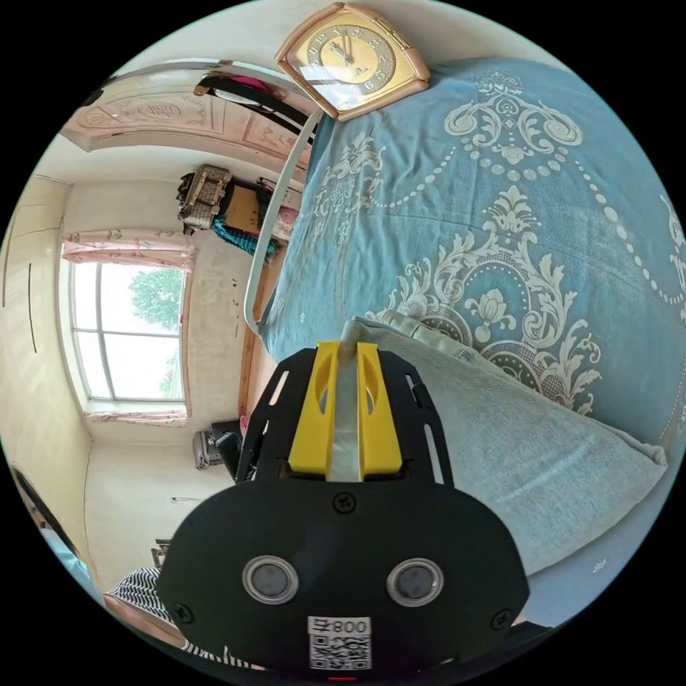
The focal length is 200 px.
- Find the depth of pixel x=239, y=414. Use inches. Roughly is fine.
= 135
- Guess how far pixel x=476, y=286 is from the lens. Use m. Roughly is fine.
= 0.21
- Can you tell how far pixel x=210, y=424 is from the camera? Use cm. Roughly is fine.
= 312
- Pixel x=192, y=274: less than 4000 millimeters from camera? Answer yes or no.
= yes
